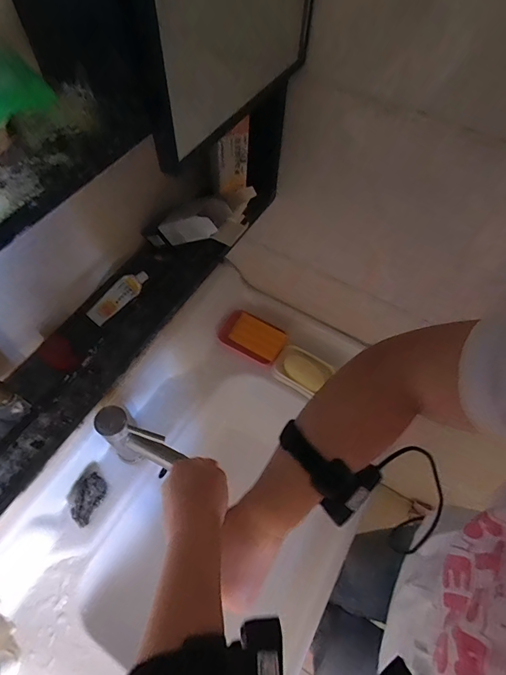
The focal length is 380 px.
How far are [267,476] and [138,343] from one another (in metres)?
0.217

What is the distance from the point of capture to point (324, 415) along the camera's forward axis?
1.164 feet

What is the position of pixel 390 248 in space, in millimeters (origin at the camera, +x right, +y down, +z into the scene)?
(205, -133, 561)

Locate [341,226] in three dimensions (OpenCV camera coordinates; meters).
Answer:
(0.137, -0.170, 0.576)

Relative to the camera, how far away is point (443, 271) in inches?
21.77

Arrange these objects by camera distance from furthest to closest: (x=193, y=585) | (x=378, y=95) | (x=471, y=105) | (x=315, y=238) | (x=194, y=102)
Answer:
(x=315, y=238) > (x=194, y=102) > (x=378, y=95) > (x=471, y=105) > (x=193, y=585)

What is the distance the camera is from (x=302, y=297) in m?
0.772

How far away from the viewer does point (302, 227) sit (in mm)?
626

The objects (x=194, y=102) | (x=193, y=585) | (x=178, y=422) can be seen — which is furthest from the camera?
(x=178, y=422)

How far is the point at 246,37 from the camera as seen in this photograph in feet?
1.446

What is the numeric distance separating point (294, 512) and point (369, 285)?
0.405 meters

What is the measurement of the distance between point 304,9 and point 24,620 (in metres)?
0.870

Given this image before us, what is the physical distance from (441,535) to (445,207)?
0.455 metres

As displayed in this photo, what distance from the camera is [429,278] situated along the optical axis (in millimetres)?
571

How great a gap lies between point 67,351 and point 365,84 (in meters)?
0.464

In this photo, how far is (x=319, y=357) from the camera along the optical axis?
0.792 meters

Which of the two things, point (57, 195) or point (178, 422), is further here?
point (178, 422)

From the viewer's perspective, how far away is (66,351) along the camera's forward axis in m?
0.429

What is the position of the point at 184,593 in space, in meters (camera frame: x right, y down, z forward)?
(-0.052, 0.194, 0.284)

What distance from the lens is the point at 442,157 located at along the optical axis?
46.6 cm

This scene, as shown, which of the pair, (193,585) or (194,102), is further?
(194,102)

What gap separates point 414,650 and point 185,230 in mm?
516

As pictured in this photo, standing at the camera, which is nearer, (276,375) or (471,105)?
(471,105)
